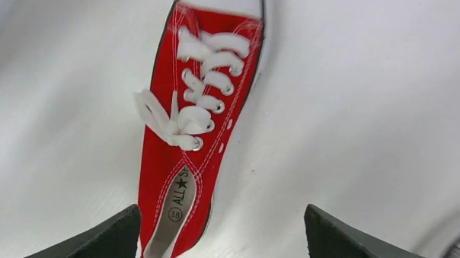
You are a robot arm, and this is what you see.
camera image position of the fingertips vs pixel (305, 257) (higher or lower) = higher
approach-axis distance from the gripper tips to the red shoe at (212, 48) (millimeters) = 137
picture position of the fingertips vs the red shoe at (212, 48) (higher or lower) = lower
